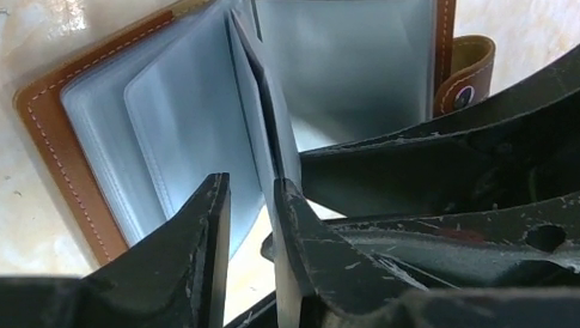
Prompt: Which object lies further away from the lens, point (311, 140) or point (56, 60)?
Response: Point (311, 140)

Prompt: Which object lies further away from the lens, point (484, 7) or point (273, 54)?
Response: Point (484, 7)

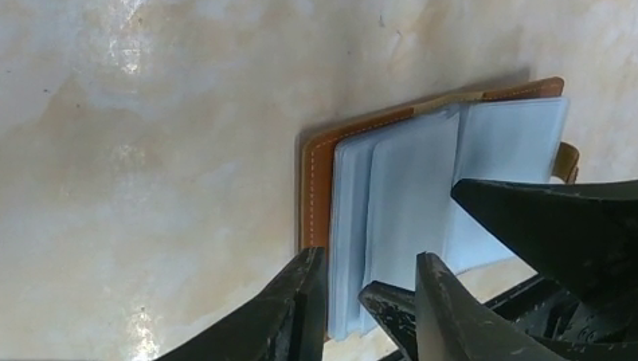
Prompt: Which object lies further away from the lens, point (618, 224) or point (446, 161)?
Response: Point (446, 161)

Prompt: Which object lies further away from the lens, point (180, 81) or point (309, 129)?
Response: Point (309, 129)

